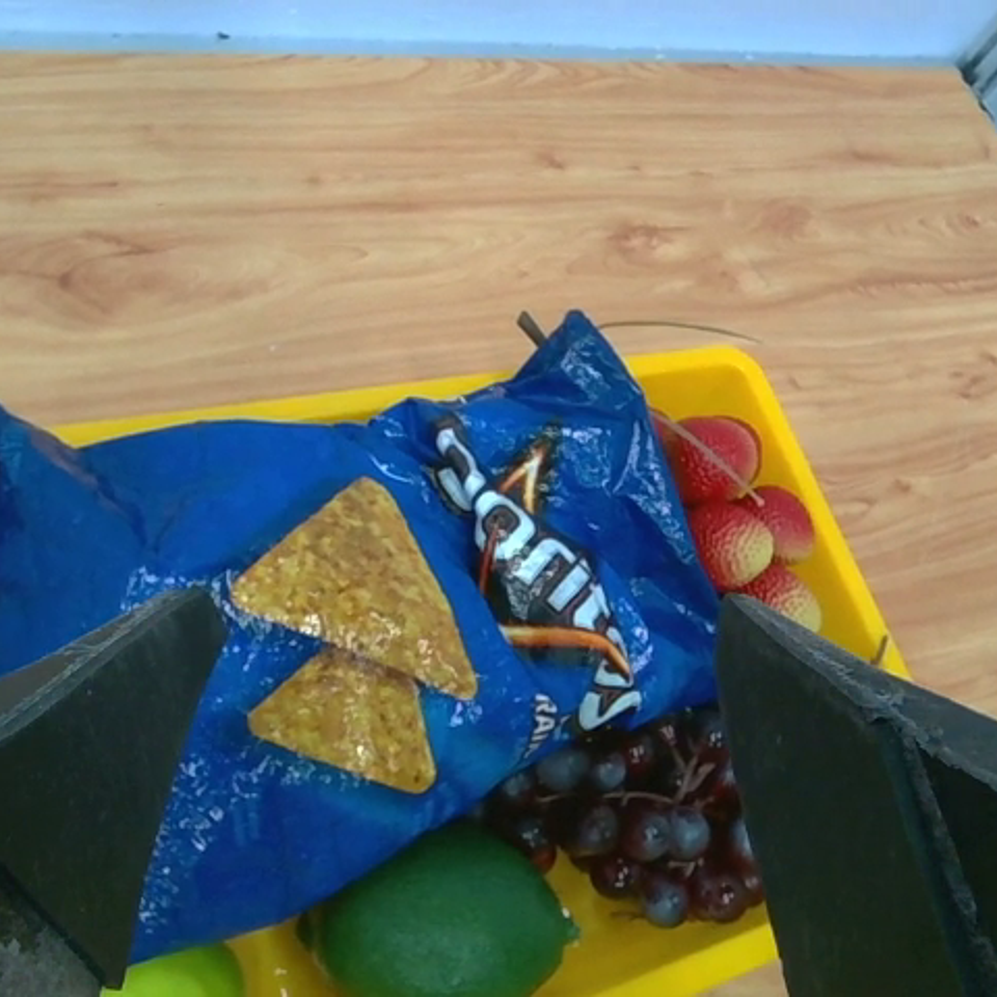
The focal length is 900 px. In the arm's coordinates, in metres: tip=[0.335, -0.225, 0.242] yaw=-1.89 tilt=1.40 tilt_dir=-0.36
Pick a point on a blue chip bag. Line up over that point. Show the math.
Blue chip bag: at (528, 539)
Where the gripper would land: (348, 775)
Offset right in the image ≈ 0.055 m
Offset up in the image ≈ 0.082 m
Image right, in the arm's axes = (cos(yaw), sin(yaw)) = (cos(-1.89), sin(-1.89)) = (-0.314, -0.949)
Image up, in the arm's axes = (-sin(yaw), cos(yaw)) = (0.949, -0.314)
Move = offset right * image right + offset up * image up = 0.055 * (-0.314, -0.949) + 0.082 * (0.949, -0.314) = (0.061, -0.078) m
Goal = tip + move = (0.335, -0.225) + (0.061, -0.078) = (0.396, -0.303) m
Length of the move = sqrt(0.061^2 + (-0.078)^2) = 0.099 m
Lined up before moving (within 0.02 m)? 0.099 >= 0.02, so no
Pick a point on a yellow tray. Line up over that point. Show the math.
Yellow tray: at (682, 379)
Where the gripper would land: (348, 775)
Offset right in the image ≈ 0.148 m
Offset up in the image ≈ 0.199 m
Image right, in the arm's axes = (cos(yaw), sin(yaw)) = (cos(-1.89), sin(-1.89)) = (-0.314, -0.949)
Image up, in the arm's axes = (-sin(yaw), cos(yaw)) = (0.949, -0.314)
Move = offset right * image right + offset up * image up = 0.148 * (-0.314, -0.949) + 0.199 * (0.949, -0.314) = (0.142, -0.203) m
Goal = tip + move = (0.335, -0.225) + (0.142, -0.203) = (0.477, -0.428) m
Length of the move = sqrt(0.142^2 + (-0.203)^2) = 0.248 m
Lined up before moving (within 0.02 m)? 0.248 >= 0.02, so no
